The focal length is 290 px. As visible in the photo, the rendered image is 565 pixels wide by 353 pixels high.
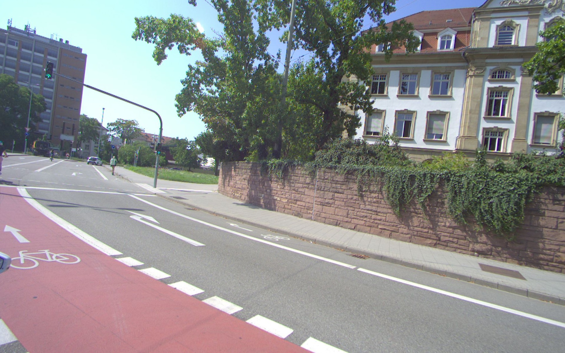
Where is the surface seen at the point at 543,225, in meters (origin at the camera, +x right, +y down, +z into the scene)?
(7.30, 1.11, 8.17)

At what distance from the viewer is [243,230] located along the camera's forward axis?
9099 millimetres

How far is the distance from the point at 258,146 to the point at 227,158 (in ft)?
13.6

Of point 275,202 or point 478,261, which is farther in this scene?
point 275,202

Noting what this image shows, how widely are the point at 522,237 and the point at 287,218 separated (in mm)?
7865

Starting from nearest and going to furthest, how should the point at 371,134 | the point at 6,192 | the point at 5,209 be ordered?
the point at 5,209 < the point at 6,192 < the point at 371,134

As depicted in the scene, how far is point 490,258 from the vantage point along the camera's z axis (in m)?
8.72

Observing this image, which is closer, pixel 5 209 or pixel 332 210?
pixel 5 209

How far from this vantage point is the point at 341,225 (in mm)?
11700

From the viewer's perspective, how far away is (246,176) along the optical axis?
17.3 m

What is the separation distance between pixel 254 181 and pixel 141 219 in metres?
8.39

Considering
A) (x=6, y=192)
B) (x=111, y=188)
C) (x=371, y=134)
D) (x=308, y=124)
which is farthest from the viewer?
(x=371, y=134)

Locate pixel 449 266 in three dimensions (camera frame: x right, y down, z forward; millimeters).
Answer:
(4187, 1999, 7335)

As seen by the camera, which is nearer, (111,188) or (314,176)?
(314,176)

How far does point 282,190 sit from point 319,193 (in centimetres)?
243

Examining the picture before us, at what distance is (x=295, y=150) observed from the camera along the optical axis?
171 ft

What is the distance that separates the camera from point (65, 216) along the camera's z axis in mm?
7272

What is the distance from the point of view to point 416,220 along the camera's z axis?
994 centimetres

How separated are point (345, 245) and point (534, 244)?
532 cm

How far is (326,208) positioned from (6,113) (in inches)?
3943

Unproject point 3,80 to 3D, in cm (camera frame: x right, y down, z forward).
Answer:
(-7418, -2646, 7671)

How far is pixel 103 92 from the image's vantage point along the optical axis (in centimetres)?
1739

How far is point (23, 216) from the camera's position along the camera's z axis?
664cm
